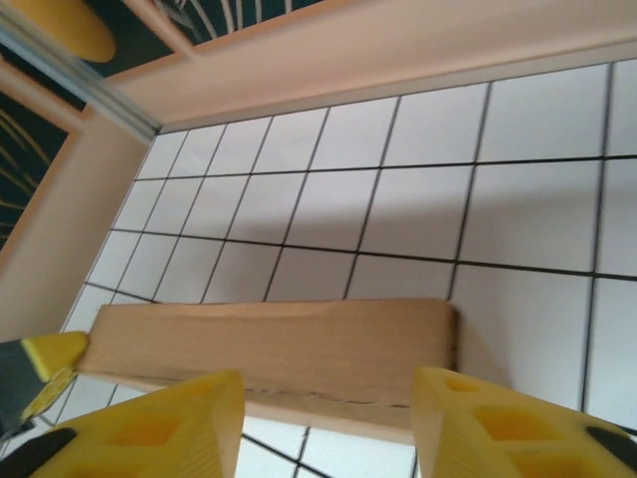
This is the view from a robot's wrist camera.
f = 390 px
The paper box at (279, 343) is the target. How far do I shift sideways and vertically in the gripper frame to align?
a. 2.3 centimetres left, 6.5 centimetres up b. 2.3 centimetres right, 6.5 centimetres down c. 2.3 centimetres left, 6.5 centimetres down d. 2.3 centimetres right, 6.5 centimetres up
c
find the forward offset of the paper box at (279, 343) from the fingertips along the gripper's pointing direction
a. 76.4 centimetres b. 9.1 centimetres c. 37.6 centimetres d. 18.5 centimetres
b
